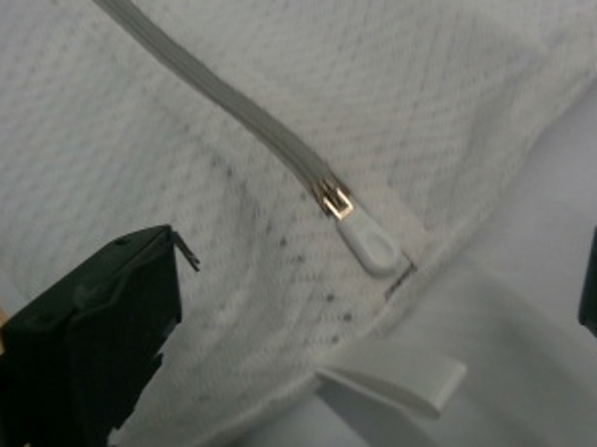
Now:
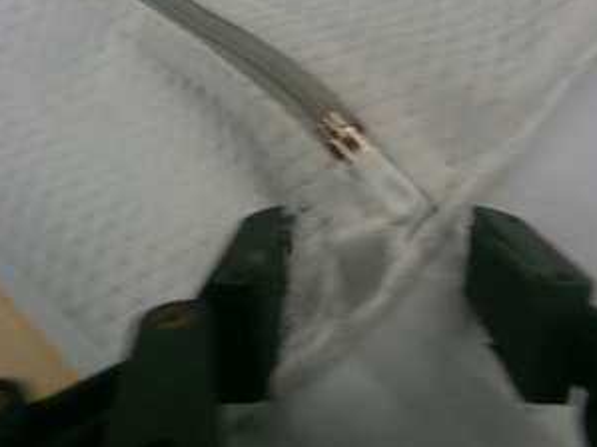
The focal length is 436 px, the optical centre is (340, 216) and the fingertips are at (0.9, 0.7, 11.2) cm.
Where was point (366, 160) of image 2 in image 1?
[351, 218]
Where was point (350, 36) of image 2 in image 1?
[344, 118]
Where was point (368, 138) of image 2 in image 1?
[354, 200]
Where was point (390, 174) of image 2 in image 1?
[374, 231]
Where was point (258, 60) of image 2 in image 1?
[262, 128]
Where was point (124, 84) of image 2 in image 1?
[136, 131]
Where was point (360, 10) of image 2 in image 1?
[355, 96]
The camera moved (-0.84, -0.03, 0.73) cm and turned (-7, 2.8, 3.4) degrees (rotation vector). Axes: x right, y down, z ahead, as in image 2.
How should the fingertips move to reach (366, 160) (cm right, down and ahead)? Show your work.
Same point in image 1: (351, 218)
Lens distortion: small
Corrected for the turn = (351, 218) rotated by (7, -2.8, -3.4) degrees = (328, 164)
Shift in x = 328 - 366 = -38 px
Pixels from centre = 328 - 340 = -12 px
Depth = (focal length · move right - pixels from centre · move ahead) / shift = (436 · (-0.84) - (-12) · 0.73) / (-38) = (-366.24 - (-8.76)) / (-38) = -357.48 / (-38) = 9.4 cm
Right of the camera = (x - centre x) · depth / focal length = (366 - 340) · 9.4 / 436 = 0.6 cm
Down from the camera = (y - centre y) · depth / focal length = (160 - 216) · 9.4 / 436 = -1.2 cm
From the fingertips = (right, down, depth) - fingertips = (0.6, -1.2, 9.4) - (0.9, 0.7, 11.2) = (-0.3, -1.9, -1.8) cm
Would the fingertips close on that exact spot? no
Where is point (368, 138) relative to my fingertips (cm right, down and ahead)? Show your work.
Same point in image 1: (354, 200)
Lens distortion: small
Corrected for the turn = (354, 200) rotated by (7, -2.8, -3.4) degrees = (330, 146)
Shift in x = 330 - 368 = -38 px
Pixels from centre = 330 - 340 = -10 px
Depth = (focal length · move right - pixels from centre · move ahead) / shift = (436 · (-0.84) - (-10) · 0.73) / (-38) = (-366.24 - (-7.3)) / (-38) = -358.94 / (-38) = 9.4 cm
Right of the camera = (x - centre x) · depth / focal length = (368 - 340) · 9.4 / 436 = 0.6 cm
Down from the camera = (y - centre y) · depth / focal length = (138 - 216) · 9.4 / 436 = -1.7 cm
From the fingertips = (right, down, depth) - fingertips = (0.6, -1.7, 9.4) - (0.9, 0.7, 11.2) = (-0.3, -2.4, -1.8) cm
Would the fingertips close on that exact spot? no
